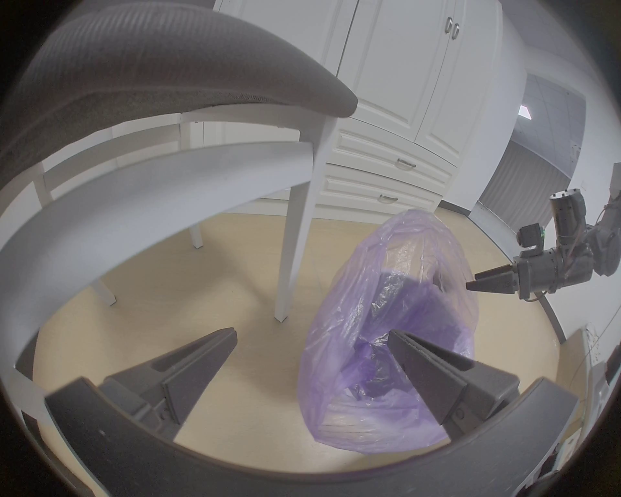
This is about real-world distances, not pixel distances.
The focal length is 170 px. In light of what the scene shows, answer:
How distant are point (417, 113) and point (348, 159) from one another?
1.178 feet

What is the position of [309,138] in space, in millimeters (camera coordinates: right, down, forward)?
(0, -105, 140)

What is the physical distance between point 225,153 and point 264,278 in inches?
16.94

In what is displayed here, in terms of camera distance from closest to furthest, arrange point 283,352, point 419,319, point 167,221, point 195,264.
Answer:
point 167,221 → point 419,319 → point 283,352 → point 195,264

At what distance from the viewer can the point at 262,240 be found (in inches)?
23.39

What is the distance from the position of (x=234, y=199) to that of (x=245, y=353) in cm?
35.2

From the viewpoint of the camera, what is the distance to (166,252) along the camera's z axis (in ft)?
1.476

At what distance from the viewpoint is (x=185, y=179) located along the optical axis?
2.56 inches

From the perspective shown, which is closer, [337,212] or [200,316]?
[200,316]

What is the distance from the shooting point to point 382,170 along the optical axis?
0.641 meters

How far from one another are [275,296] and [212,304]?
16.9cm

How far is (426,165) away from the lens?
2.106 feet

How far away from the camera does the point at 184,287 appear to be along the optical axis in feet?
1.271

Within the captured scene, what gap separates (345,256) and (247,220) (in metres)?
0.422

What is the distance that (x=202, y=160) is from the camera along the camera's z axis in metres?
0.069

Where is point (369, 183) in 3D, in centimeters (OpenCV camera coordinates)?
(26.3, -28.9, 68.6)

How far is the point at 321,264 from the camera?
571mm

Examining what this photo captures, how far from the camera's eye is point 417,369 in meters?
0.060

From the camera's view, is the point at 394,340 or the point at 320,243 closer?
the point at 394,340

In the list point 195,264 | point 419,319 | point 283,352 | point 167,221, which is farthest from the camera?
point 195,264

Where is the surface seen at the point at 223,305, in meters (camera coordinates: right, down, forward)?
(-0.218, 0.142, 0.385)

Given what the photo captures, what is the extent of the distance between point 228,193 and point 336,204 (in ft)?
2.254

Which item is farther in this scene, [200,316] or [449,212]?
[449,212]
